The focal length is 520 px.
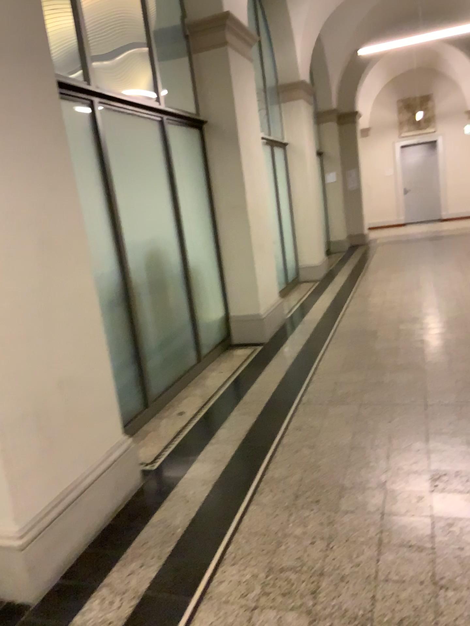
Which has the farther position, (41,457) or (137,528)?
(137,528)

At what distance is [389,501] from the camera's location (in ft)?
7.69

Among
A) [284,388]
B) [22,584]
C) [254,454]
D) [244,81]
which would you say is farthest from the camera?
[244,81]

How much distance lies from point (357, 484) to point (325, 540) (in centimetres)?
45

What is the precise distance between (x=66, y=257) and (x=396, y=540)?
1.85 metres

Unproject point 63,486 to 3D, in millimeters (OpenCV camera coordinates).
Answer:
(-729, 773, 2232)

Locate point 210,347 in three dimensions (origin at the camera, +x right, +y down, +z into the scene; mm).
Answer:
(-219, 386, 4887)

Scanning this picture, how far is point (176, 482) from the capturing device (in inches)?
109

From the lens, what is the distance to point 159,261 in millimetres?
3990

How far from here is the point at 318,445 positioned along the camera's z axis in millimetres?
2973

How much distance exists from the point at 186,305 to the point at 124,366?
44.2 inches

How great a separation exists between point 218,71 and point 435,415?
3.61m

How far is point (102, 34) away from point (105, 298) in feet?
5.79

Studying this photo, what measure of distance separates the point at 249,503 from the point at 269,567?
0.47 metres

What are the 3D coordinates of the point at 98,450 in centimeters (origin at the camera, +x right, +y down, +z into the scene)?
(-65, 69, 250)

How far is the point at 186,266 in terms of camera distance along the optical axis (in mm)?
4434

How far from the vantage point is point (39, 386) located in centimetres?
214

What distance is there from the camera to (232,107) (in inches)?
193

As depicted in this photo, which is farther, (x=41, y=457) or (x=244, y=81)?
(x=244, y=81)

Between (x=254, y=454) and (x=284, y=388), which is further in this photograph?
(x=284, y=388)

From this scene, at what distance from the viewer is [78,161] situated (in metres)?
3.11

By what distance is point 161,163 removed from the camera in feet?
13.4

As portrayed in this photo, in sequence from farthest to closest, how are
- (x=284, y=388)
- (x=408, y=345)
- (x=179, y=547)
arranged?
(x=408, y=345) → (x=284, y=388) → (x=179, y=547)
